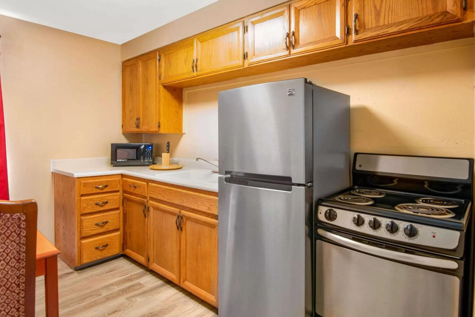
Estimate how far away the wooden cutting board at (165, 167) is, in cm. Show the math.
Edge pixels: (149, 167), (182, 167)
True span ≈ 34.3 cm
Apparent span = 182 − 149 = 33 px
Focal length ≈ 270 px
Distance = focal length × true span ÷ apparent span = 270 × 34.3 ÷ 33 = 280.6 cm
